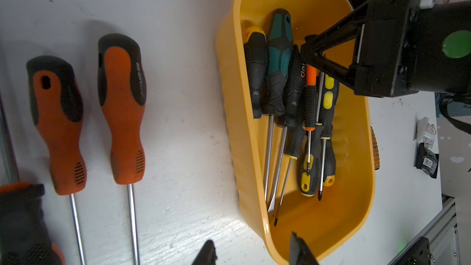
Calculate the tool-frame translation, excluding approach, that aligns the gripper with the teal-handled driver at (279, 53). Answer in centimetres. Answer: right by 3 centimetres, up by 6 centimetres
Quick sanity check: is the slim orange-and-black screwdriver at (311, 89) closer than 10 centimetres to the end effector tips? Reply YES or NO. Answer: NO
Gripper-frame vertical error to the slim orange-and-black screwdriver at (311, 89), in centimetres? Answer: up by 2 centimetres
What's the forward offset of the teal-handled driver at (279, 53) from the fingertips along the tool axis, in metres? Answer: 0.16 metres
